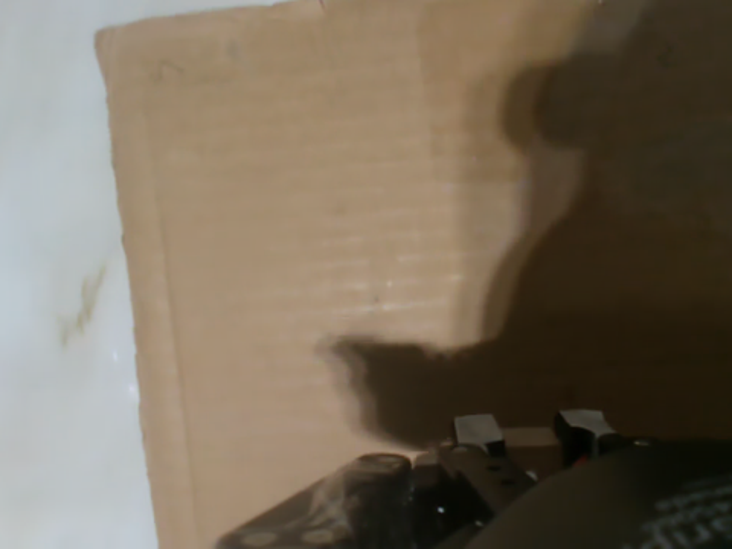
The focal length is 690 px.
### distance camera the spot at pixel (6, 292)
From the viewpoint of this photo, the spot at pixel (6, 292) is 250mm away.

### For this image, determine the depth of the spot at pixel (700, 209).
Along the camera's viewing axis, the spot at pixel (700, 209) is 219mm out.

### Depth estimate for the spot at pixel (613, 37), please.
The distance between the lens and the spot at pixel (613, 37) is 218mm.

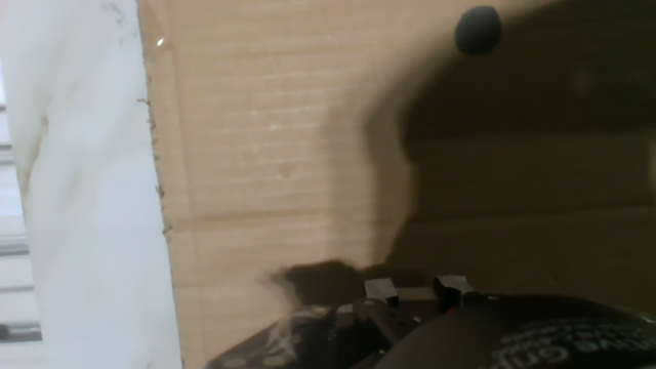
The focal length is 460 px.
### distance camera the spot at pixel (603, 293)
From the viewpoint of this photo, the spot at pixel (603, 293) is 231mm away.

### For this image, determine the depth of the spot at pixel (64, 167).
Along the camera's viewing axis, the spot at pixel (64, 167) is 231mm out.

### Depth estimate for the spot at pixel (245, 328), please.
The distance between the lens and the spot at pixel (245, 328) is 235mm.

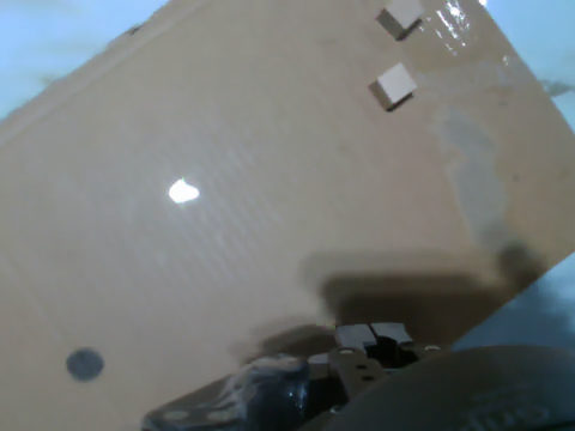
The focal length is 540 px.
### distance camera the spot at pixel (200, 208)
From the viewpoint of this photo, the spot at pixel (200, 208) is 353mm away.

### For this image, determine the depth of the spot at pixel (466, 147).
Along the camera's viewing axis, the spot at pixel (466, 147) is 368mm out.

### Depth estimate for the spot at pixel (185, 181), please.
The distance between the lens and the spot at pixel (185, 181) is 354mm.

